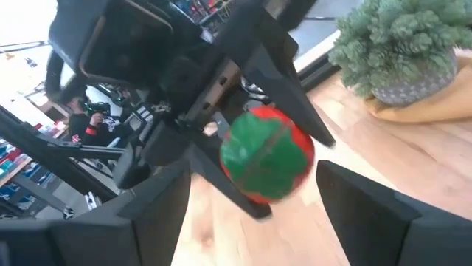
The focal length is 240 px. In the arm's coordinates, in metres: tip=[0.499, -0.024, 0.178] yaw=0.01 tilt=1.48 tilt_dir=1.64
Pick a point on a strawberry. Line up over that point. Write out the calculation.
Strawberry: at (267, 152)
Where the gripper would land: (257, 171)
Gap right in the image ≈ 0.009 m
Gap up in the image ≈ -0.004 m
Image right, in the arm's axes = (cos(yaw), sin(yaw)) = (cos(0.01), sin(0.01)) = (1.000, 0.010)
Image up, in the arm's axes = (-sin(yaw), cos(yaw)) = (-0.010, 1.000)
Move = gap right × image right + gap up × image up = 0.009 × (1.000, 0.010) + (-0.004) × (-0.010, 1.000) = (0.009, -0.004) m
New position = tip + move = (0.499, -0.024) + (0.009, -0.004) = (0.508, -0.028) m
Distance to move = √(0.009² + (-0.004)²) = 0.010 m
Lined up before moving (within 0.02 m)? 0.010 < 0.02, so yes
